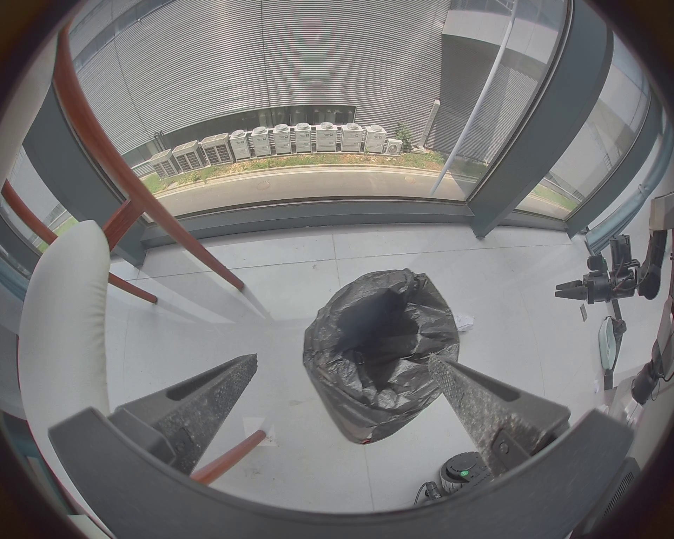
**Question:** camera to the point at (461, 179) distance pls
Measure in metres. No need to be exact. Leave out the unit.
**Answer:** 0.61

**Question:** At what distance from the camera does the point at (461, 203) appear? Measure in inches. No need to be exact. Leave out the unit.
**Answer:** 28

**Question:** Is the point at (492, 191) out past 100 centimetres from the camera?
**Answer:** Nope

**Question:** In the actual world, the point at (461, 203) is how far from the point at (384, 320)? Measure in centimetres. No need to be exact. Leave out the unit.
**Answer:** 74

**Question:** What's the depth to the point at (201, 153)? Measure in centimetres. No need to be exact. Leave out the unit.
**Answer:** 40

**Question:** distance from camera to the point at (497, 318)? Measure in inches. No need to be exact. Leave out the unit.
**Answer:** 21

